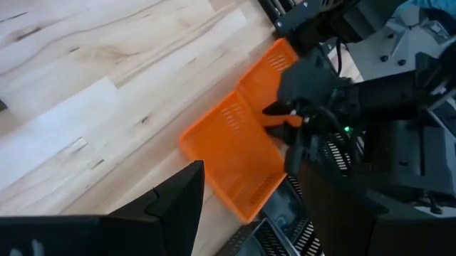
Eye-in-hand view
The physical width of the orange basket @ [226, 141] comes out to 15.8cm.
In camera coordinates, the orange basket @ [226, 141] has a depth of 36.8cm.
